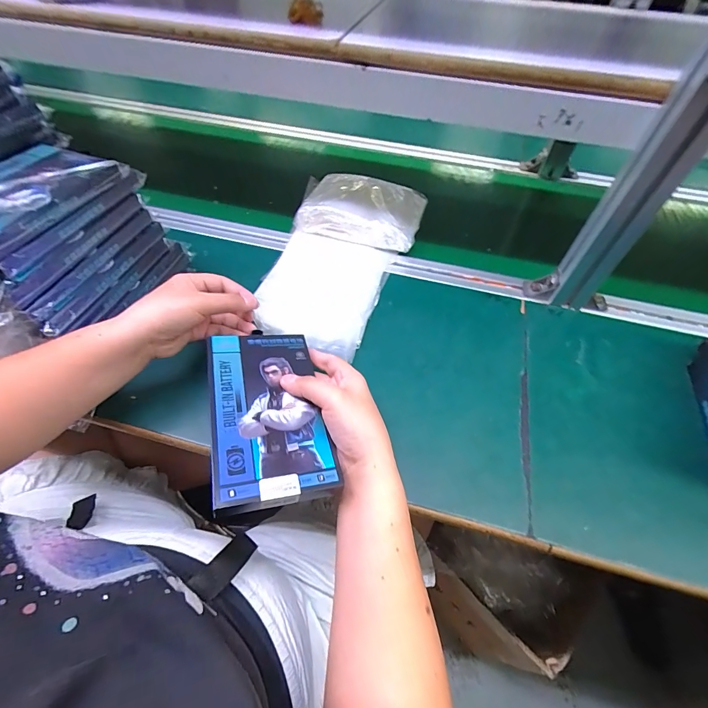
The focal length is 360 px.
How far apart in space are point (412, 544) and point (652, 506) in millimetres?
239

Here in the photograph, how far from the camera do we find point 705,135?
11.65 inches

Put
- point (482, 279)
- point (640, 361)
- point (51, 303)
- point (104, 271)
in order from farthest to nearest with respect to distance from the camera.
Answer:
1. point (482, 279)
2. point (640, 361)
3. point (104, 271)
4. point (51, 303)

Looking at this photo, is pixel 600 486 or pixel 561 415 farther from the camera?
pixel 561 415

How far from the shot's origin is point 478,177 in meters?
0.682

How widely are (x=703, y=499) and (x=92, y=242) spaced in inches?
24.83

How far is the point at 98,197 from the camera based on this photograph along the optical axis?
1.142 ft

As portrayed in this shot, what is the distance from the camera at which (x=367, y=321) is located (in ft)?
1.430

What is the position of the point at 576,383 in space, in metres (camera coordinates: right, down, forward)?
(0.251, 0.033, 0.401)

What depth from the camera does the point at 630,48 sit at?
0.517 m

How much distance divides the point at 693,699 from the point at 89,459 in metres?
1.271

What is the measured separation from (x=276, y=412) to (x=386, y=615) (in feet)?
0.542

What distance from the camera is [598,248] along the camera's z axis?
39.4 centimetres

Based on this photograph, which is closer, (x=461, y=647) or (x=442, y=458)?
(x=442, y=458)

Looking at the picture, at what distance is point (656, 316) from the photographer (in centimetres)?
47.1

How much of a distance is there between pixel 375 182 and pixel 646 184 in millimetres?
346

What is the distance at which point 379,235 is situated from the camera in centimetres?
50.5

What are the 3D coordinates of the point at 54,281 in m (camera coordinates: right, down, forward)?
(-0.269, -0.065, 0.319)

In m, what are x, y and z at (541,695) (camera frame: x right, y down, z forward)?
(0.416, 0.759, 0.790)

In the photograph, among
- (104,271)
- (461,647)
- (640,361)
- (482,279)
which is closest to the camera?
(104,271)

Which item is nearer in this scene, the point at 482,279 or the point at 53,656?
the point at 53,656

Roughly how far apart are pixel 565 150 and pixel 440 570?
76.0 cm

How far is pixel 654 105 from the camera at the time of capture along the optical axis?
31.7cm
